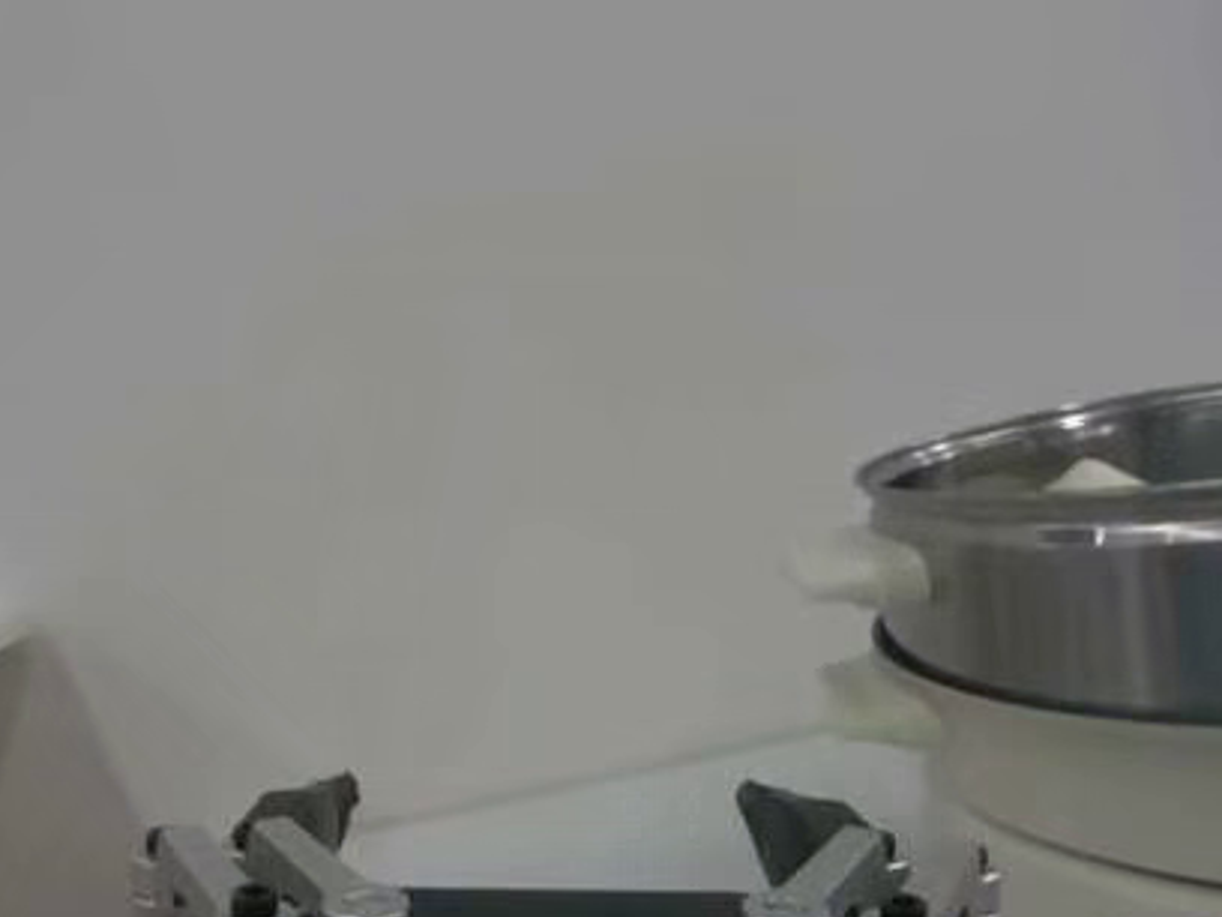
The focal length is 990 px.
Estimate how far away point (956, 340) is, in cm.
66.5
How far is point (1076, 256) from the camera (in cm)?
65.8
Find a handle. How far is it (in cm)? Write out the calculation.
Location: (858, 567)
Endpoints: (789, 566), (923, 566)
Apparent size = 923 - 789 = 134 px
Physical size: about 5.4 cm
Distance = focal length * physical size / apparent size = 990 * 5.4 / 134 = 39.9 cm
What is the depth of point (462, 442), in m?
0.670
